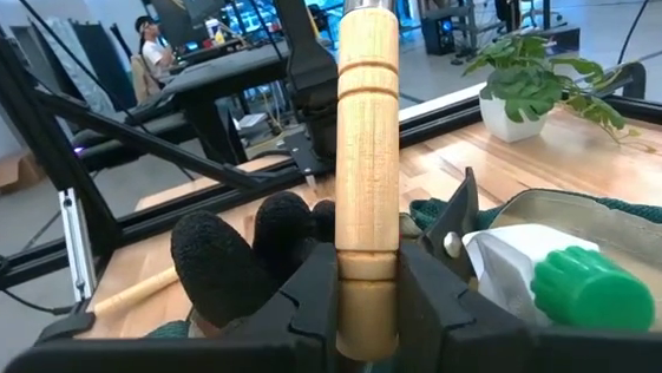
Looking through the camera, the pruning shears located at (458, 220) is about 7.0 in away.
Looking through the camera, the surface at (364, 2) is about 4.1 in away.
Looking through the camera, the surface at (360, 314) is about 3.7 in away.
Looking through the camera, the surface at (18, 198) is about 159.6 in away.
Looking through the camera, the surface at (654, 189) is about 14.5 in away.
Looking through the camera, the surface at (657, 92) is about 96.6 in away.
